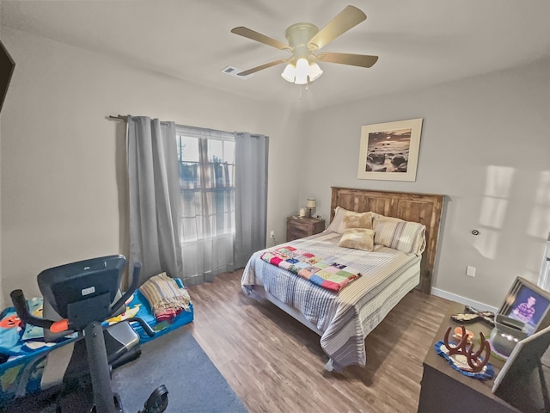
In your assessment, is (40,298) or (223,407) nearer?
(223,407)

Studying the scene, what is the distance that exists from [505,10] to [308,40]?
4.11 ft

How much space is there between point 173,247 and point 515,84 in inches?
157

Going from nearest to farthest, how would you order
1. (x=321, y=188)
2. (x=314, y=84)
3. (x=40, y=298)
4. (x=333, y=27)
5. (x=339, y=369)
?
1. (x=333, y=27)
2. (x=339, y=369)
3. (x=40, y=298)
4. (x=314, y=84)
5. (x=321, y=188)

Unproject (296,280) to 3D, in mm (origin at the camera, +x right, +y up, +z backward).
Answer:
(201, -673, -2049)

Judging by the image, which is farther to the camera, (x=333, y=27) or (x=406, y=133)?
(x=406, y=133)

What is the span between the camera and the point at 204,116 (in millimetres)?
2883

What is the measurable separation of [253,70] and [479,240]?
2956mm

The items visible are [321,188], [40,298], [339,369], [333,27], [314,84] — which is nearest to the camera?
[333,27]

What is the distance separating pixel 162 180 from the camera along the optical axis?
254 cm

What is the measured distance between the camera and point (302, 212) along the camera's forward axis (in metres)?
4.01

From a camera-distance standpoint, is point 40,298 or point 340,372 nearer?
point 340,372

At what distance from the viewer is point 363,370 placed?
174 cm

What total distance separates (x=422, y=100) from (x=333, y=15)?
1.88m

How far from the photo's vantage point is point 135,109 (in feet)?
7.84

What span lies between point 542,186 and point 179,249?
388cm

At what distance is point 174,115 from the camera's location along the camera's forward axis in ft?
8.70

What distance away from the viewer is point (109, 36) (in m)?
1.85

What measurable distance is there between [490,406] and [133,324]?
2407 millimetres

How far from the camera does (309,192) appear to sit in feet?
13.5

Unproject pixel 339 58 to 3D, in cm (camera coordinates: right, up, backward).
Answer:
(46, 107, -162)

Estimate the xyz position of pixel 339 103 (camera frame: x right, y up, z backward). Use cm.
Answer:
(102, 163, -355)

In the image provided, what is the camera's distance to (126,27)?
5.71ft
